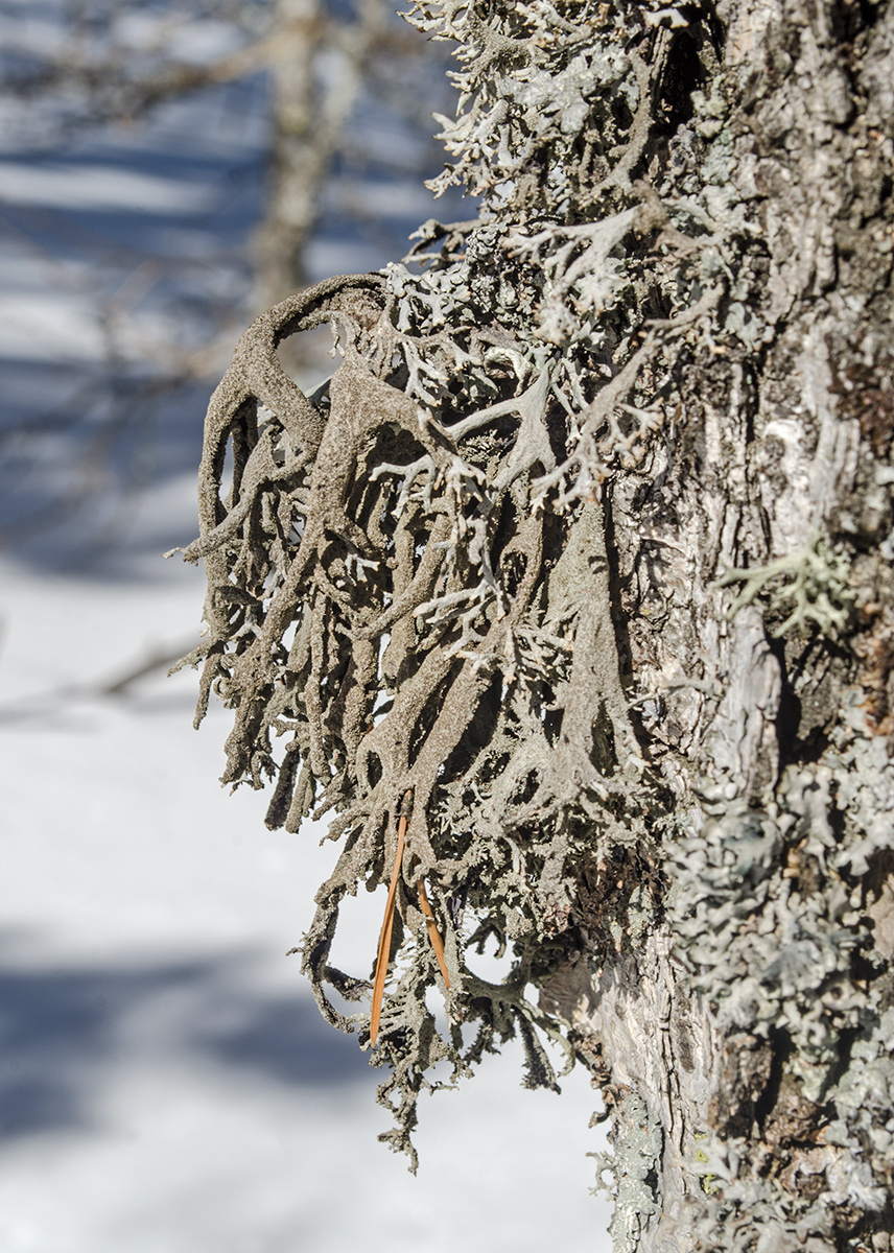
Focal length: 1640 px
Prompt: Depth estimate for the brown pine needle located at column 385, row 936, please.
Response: ~8 in

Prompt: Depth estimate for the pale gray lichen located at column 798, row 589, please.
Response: ~7 in

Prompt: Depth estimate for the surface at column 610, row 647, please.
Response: ~7 in

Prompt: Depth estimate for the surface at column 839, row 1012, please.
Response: ~7 in

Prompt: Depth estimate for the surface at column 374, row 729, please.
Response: ~8 in

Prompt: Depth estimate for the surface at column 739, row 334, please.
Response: ~7 in

